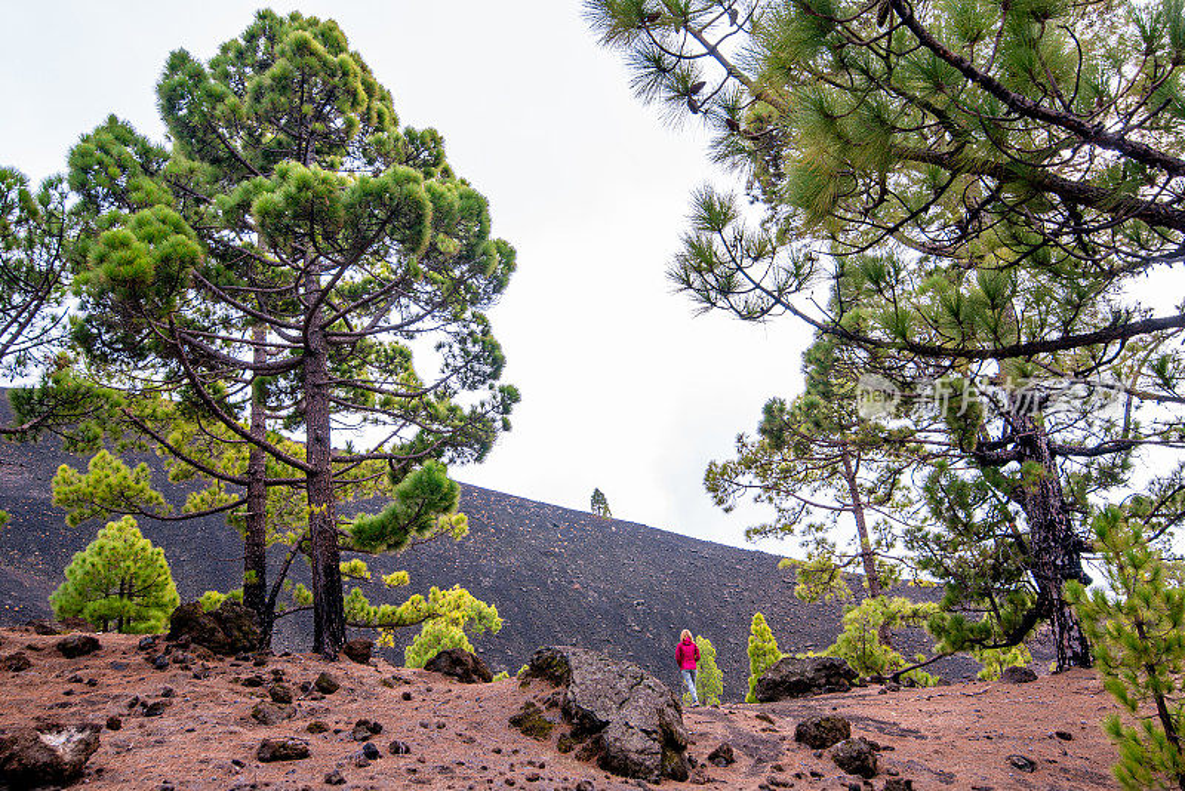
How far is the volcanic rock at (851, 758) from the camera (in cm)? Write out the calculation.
Opposite edges: (831, 758), (877, 758)
True span ≈ 30.6 cm
Apparent span = 877 - 831 = 46 px
Focal length ≈ 600 px
Depth = focal length * true span / apparent span = 600 * 30.6 / 46 = 399.1 cm
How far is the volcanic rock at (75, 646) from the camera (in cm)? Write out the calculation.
Opposite edges: (56, 649), (100, 641)
True span ≈ 38.8 cm
Apparent span = sqrt((100 - 56)^2 + (649 - 641)^2) = 45 px
Depth = focal length * true span / apparent span = 600 * 38.8 / 45 = 517.3 cm
